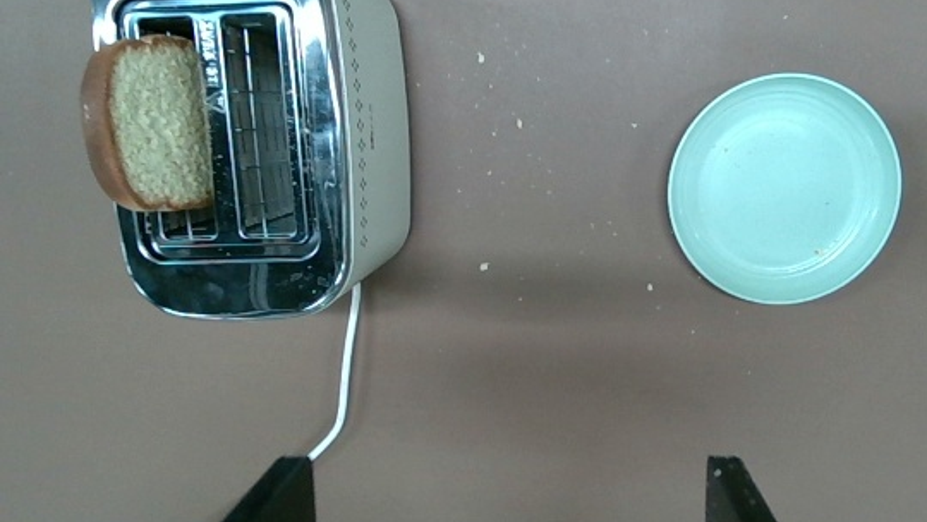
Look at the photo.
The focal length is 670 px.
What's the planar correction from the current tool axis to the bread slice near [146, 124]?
22.7 cm left, 9.7 cm up
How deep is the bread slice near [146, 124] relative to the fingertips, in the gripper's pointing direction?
22.9 cm
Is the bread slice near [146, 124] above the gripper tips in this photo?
yes
